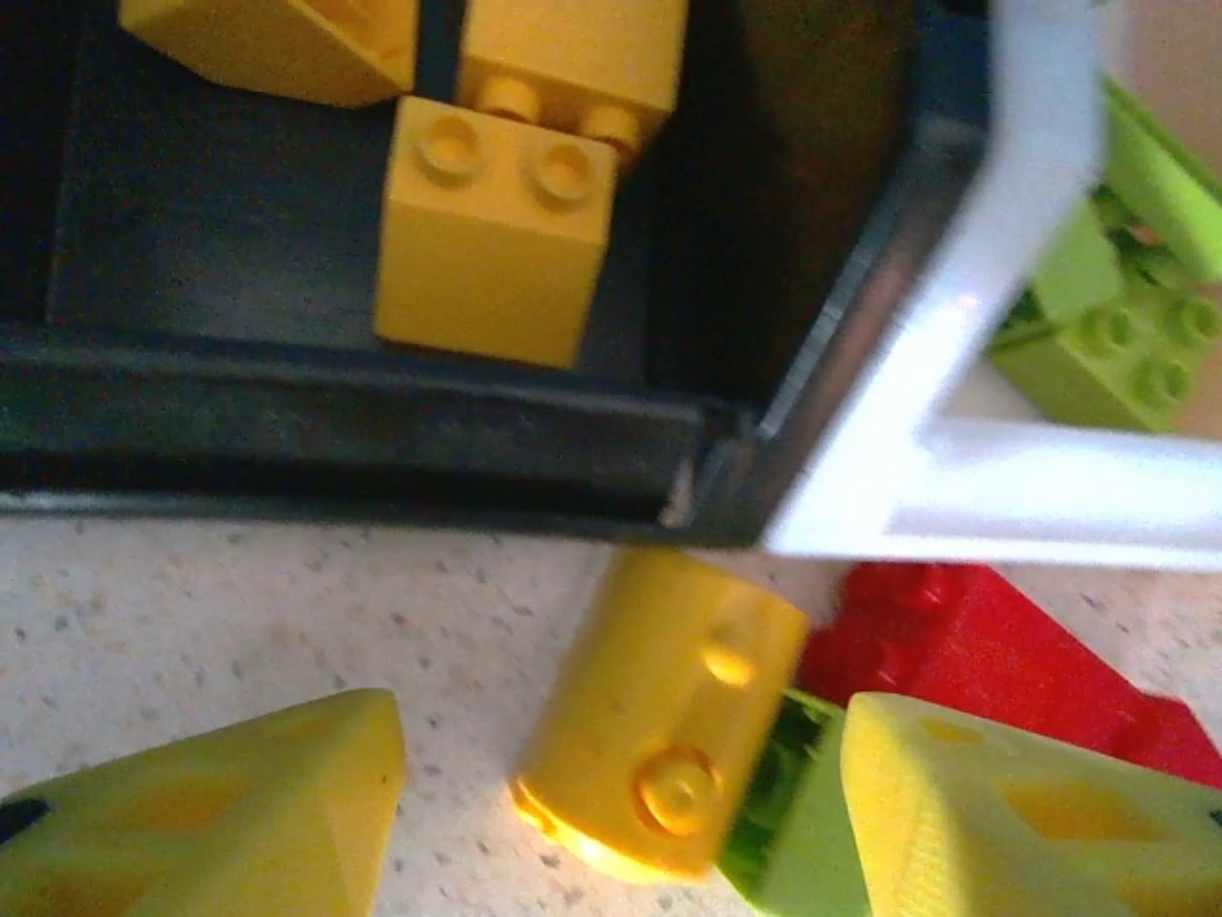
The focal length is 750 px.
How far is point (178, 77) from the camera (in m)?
0.122
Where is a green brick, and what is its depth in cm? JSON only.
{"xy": [791, 860], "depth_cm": 10.8}
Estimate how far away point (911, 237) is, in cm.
7.6
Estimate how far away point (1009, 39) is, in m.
0.071
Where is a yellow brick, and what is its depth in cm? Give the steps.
Location: (499, 205)
Edge pixels: (384, 216), (604, 252)
Apparent span = √((604 - 384)² + (252 - 216)²) = 223 px
Real span ≈ 3.2 cm
Depth = focal length × real span / apparent span = 750 × 3.2 / 223 = 10.8 cm
